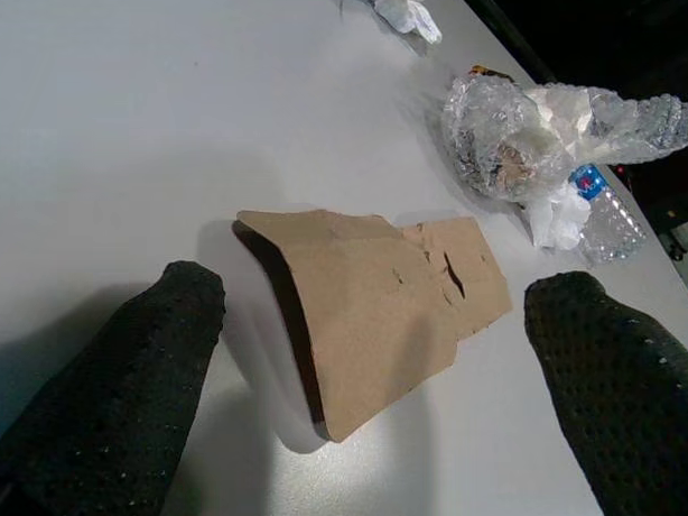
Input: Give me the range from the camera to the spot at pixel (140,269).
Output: Maybe 9.9 cm.
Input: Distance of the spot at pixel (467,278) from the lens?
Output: Close to 19.4 cm.
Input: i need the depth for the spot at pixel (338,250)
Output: About 12.8 cm.
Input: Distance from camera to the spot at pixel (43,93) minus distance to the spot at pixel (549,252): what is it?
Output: Looks like -19.7 cm.
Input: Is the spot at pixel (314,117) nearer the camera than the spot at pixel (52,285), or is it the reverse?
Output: The spot at pixel (52,285), I think.
